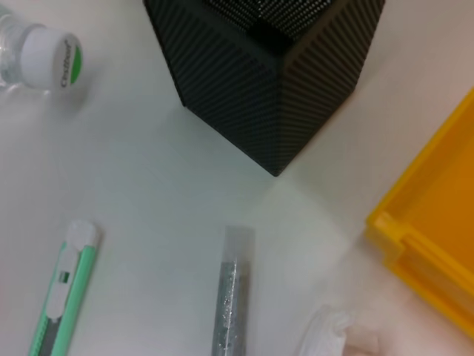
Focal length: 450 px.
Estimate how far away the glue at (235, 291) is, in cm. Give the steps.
Real span ≈ 1.5 cm
Endpoints: (218, 290), (249, 293)
Apparent span = √((249 - 218)² + (293 - 290)²) = 31 px
Distance from the camera = focal length × real span / apparent span = 450 × 1.5 / 31 = 21.8 cm
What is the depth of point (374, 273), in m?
0.221
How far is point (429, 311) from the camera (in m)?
0.213
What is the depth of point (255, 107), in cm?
18.8
